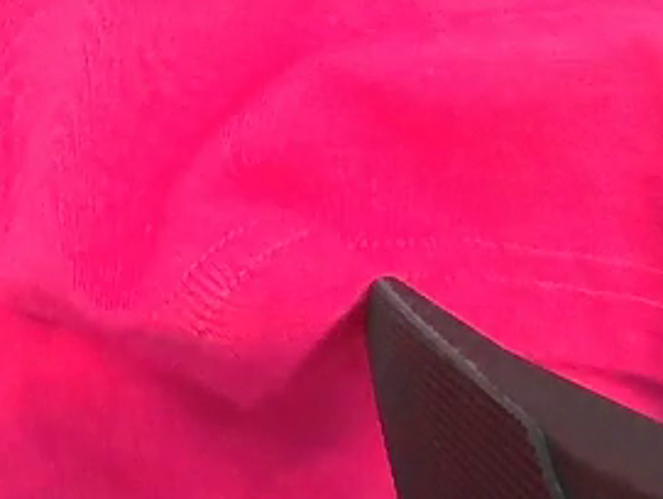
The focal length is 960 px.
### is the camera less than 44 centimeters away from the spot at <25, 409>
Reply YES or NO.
YES

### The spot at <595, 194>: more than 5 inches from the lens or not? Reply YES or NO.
YES

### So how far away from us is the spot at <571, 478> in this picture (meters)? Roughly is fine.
0.08

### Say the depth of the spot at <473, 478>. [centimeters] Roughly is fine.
10

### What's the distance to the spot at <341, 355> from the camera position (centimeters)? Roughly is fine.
19

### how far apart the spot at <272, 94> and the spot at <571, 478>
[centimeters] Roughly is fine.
11

